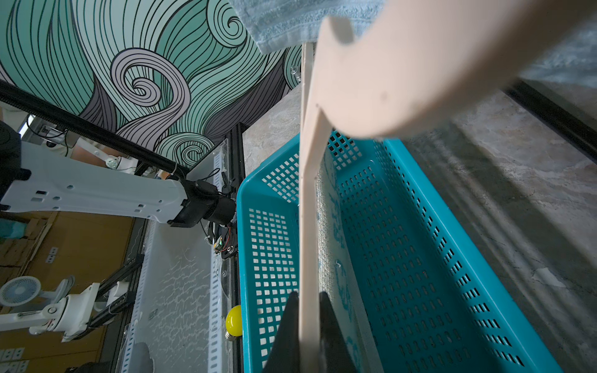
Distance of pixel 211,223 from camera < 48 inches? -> yes
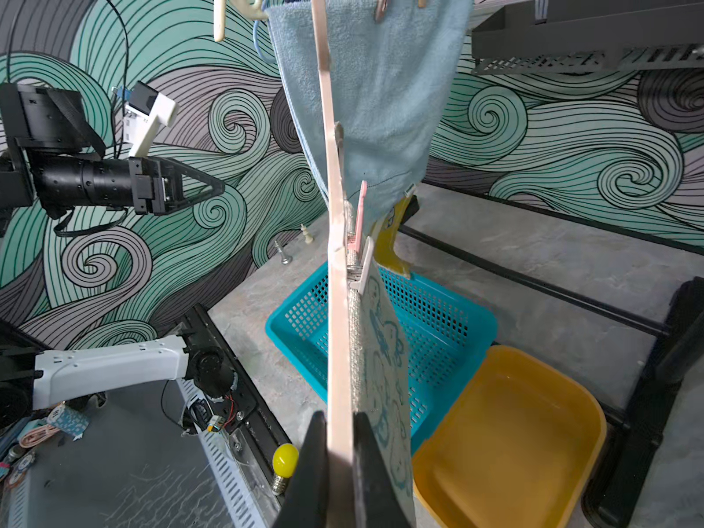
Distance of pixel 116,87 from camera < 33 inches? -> yes
